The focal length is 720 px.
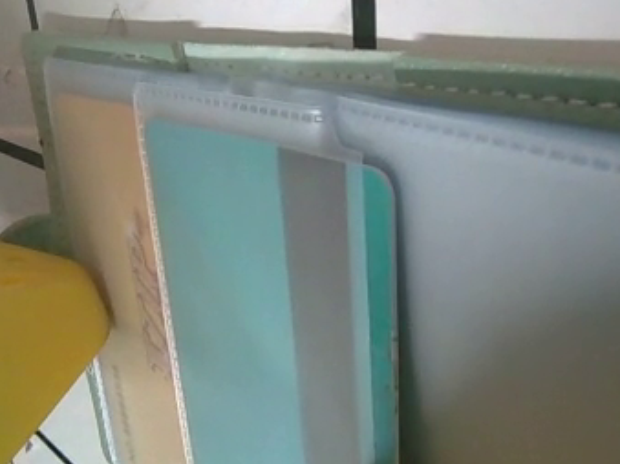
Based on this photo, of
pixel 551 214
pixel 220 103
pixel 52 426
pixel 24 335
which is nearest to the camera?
pixel 551 214

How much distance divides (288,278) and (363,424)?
0.83 inches

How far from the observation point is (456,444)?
0.081m

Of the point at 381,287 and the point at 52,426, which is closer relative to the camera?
the point at 381,287

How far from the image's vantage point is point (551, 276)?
2.59 inches

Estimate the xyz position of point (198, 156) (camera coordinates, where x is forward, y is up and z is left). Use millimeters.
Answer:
(105, 11, 16)

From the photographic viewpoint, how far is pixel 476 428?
0.078 meters

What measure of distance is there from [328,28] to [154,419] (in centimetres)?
9.0

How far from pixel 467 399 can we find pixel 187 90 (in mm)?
57

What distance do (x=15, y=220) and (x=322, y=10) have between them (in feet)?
0.461

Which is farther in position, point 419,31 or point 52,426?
point 52,426

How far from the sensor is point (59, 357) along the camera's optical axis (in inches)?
5.41

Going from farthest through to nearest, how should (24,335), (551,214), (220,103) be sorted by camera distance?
1. (24,335)
2. (220,103)
3. (551,214)

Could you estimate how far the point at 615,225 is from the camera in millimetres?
59

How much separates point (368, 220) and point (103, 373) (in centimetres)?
10.4

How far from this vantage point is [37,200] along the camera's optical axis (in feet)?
0.611

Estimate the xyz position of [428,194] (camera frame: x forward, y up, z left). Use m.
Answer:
(0.075, 0.004, -0.012)

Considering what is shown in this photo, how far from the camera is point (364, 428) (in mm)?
90

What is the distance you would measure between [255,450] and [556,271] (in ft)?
0.217

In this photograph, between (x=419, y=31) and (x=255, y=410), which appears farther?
(x=255, y=410)

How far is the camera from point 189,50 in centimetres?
11.5

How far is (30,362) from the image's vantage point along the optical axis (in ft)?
0.436

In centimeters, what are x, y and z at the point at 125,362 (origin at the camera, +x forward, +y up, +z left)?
(15.0, -2.7, 3.7)
